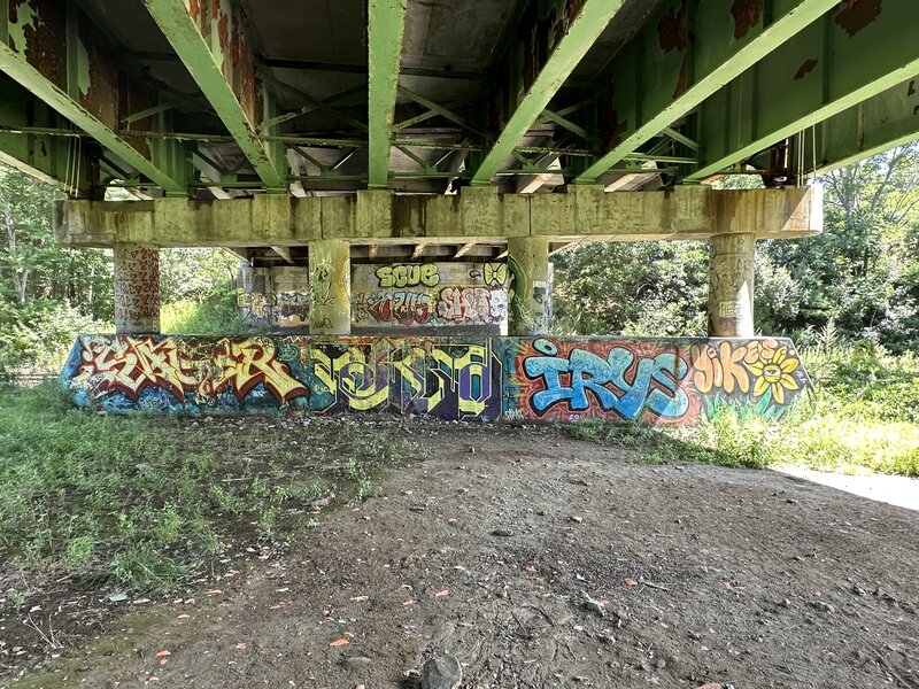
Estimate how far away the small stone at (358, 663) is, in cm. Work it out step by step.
Edges: (340, 662), (371, 662)
Physical size ≈ 17.2 cm
Apparent size = 371 − 340 = 31 px
Focal length ≈ 520 px
Distance = focal length × physical size ÷ apparent size = 520 × 17.2 ÷ 31 = 288.5 cm
